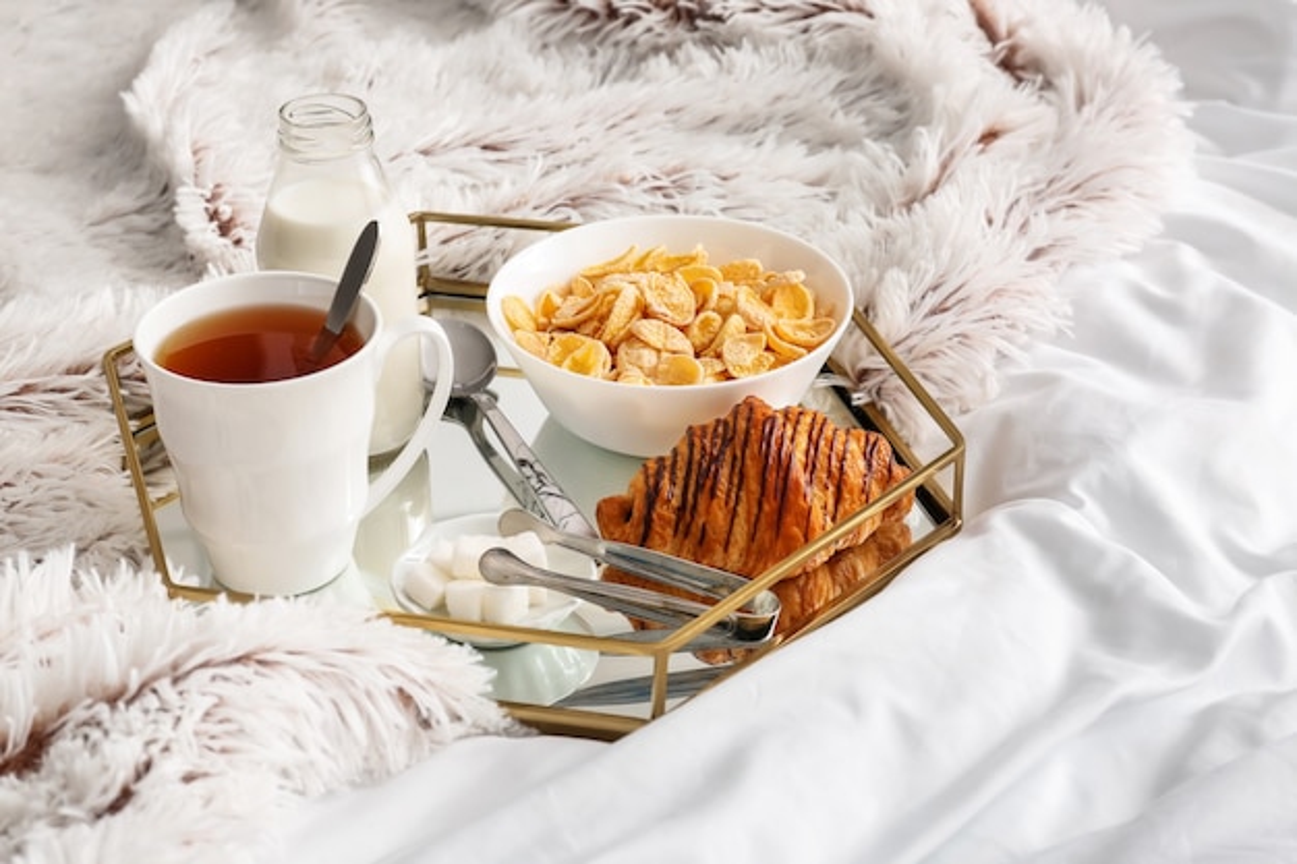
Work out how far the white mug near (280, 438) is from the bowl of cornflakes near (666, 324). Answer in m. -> 0.196 m
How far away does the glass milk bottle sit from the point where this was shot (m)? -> 0.910 m
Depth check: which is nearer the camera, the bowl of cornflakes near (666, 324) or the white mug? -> the white mug
